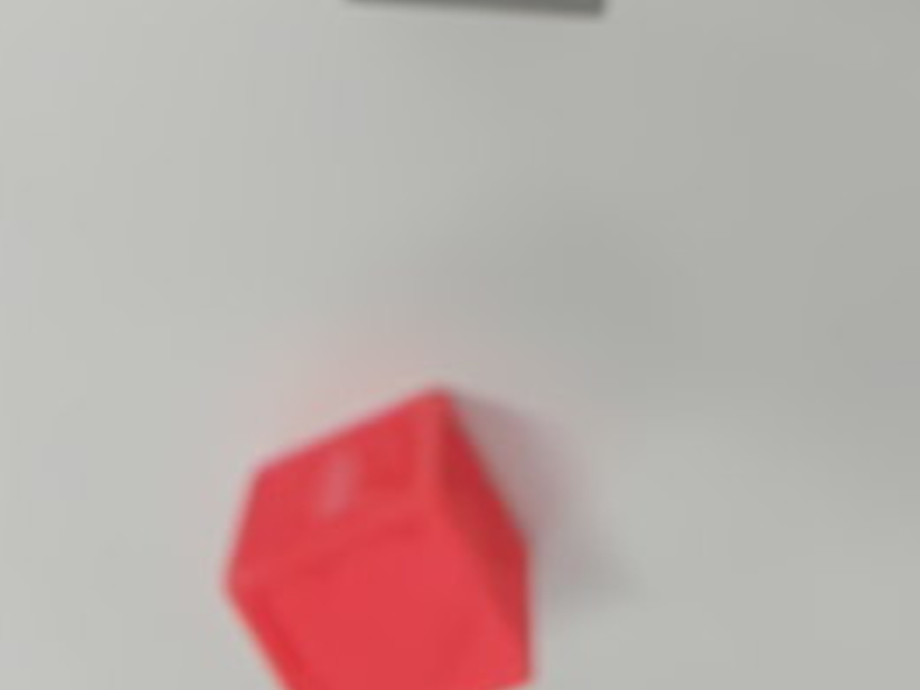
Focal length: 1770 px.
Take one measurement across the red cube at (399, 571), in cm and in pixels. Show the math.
Physical span ≈ 7.1 cm
Opposite edges: (257, 635), (512, 521)
Apparent span = √((512 - 257)² + (635 - 521)²) = 279 px
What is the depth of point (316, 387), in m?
0.45
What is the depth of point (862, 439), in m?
0.45
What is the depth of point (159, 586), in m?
0.46
